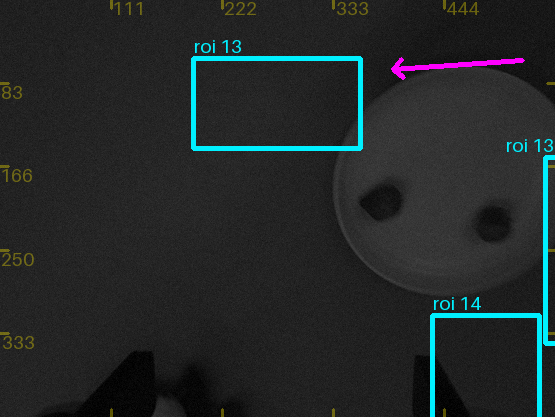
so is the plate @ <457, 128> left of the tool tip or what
no
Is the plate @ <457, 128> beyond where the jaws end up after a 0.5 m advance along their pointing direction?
no
